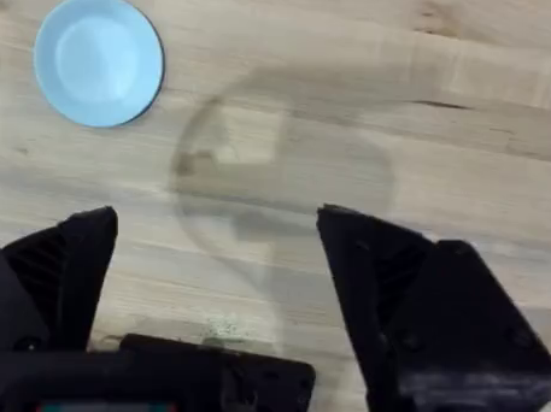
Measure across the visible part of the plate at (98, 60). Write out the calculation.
Actual size ≈ 11.8 cm
Edges: (33, 60), (164, 60)
Size in the image = 164 - 33 = 131 px
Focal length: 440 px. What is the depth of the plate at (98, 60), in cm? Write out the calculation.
Distance from the camera = focal length × actual size / size in the image = 440 × 11.8 / 131 = 39.6 cm
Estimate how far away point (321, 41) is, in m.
0.390
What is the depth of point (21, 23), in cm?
39.5
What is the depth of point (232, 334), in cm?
44.9
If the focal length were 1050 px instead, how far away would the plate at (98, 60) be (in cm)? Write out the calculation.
Distance from the camera = focal length × actual size / size in the image = 1050 × 11.8 / 131 = 94.6 cm
